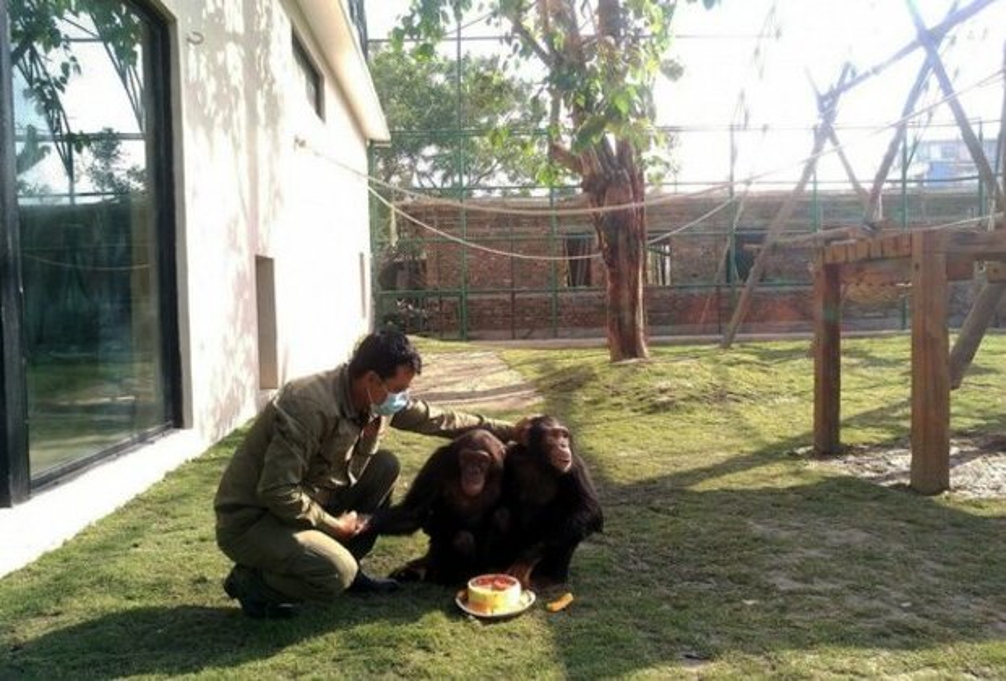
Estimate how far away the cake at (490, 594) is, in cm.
364.5
